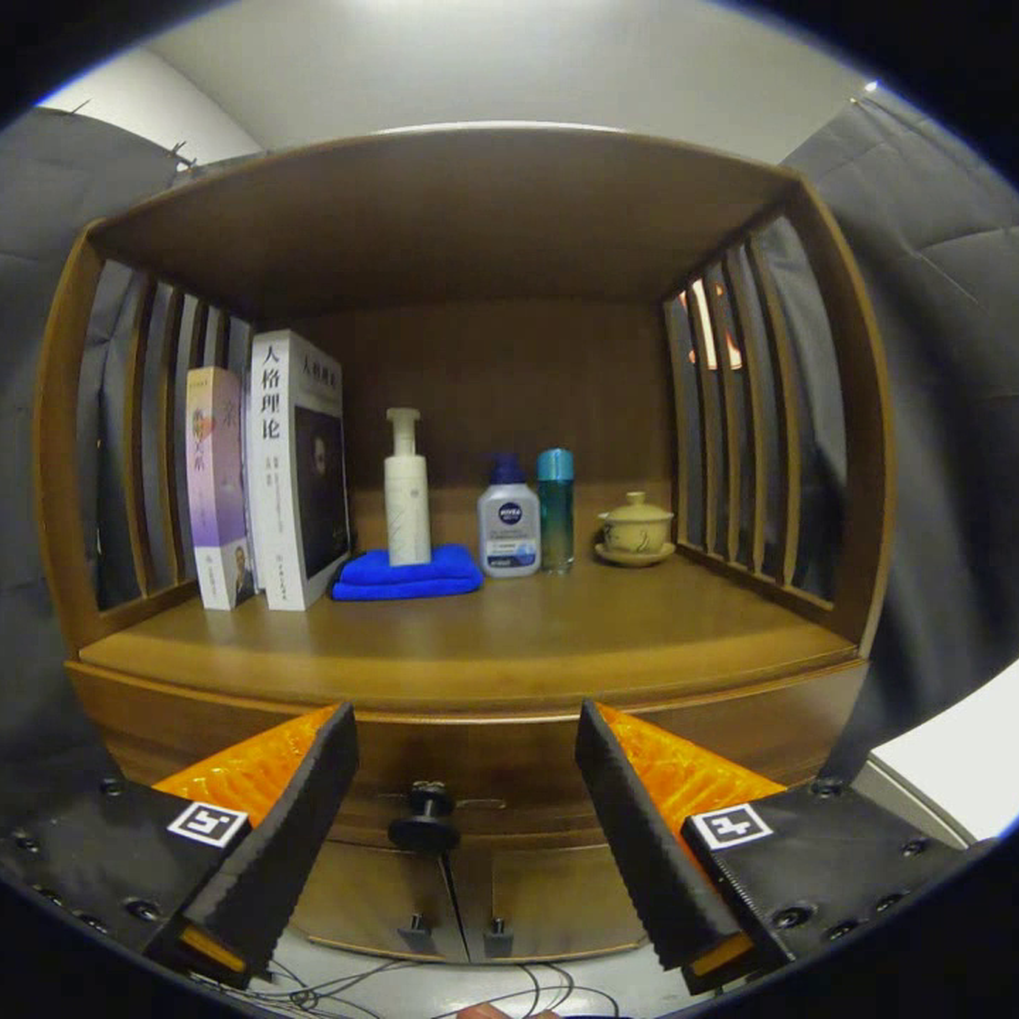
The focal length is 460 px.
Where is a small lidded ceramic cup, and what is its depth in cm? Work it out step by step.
Pixel: (636, 530)
Edge pixels: (597, 529), (671, 529)
Size in pixels = 671 - 597 = 74 px
True size ≈ 7.8 cm
Distance = focal length * true size / size in pixels = 460 * 7.8 / 74 = 48.5 cm
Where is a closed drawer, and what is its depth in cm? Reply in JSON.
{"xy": [469, 772], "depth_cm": 21.0}
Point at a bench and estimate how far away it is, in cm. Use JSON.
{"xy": [469, 637], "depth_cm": 30.2}
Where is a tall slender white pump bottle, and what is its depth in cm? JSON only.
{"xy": [405, 488], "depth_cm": 44.7}
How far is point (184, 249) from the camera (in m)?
0.267
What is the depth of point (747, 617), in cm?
28.9
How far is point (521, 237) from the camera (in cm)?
33.8
